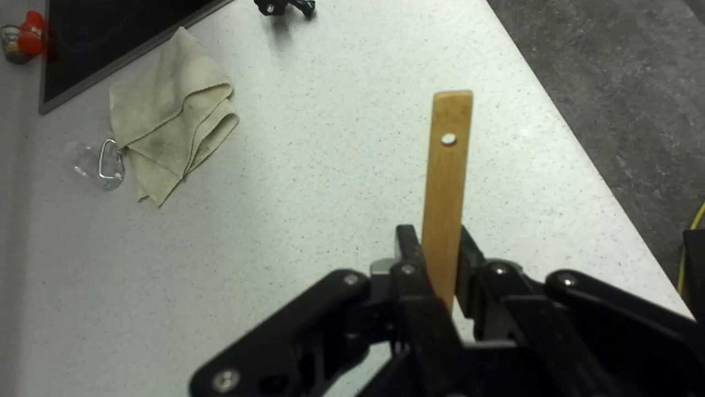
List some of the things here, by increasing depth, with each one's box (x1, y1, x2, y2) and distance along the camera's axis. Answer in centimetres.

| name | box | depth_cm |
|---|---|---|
| beige cloth | [110, 28, 239, 206] | 44.9 |
| clear plastic hook | [67, 138, 124, 191] | 47.4 |
| black cooktop | [39, 0, 231, 114] | 58.1 |
| red plastic object | [18, 10, 45, 55] | 61.1 |

